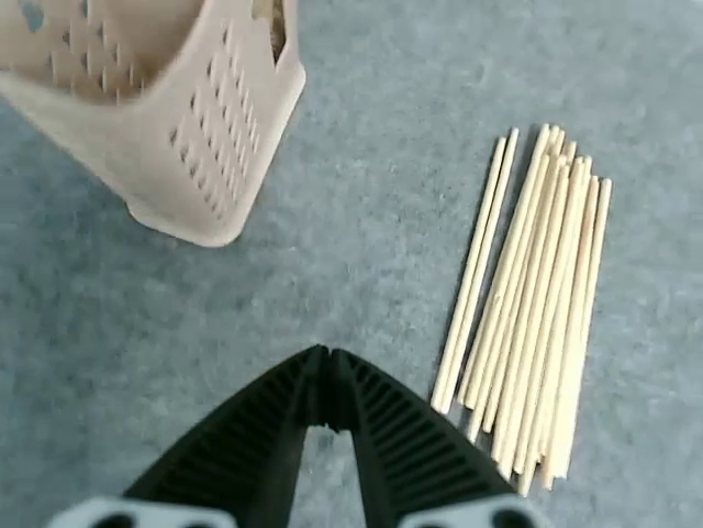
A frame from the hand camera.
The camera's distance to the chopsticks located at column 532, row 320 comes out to two hundred eighty-nine millimetres.
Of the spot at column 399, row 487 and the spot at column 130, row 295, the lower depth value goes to the spot at column 399, row 487.
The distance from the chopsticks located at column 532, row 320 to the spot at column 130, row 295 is two hundred thirty-two millimetres.
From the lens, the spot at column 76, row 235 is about two hundred ninety millimetres away.
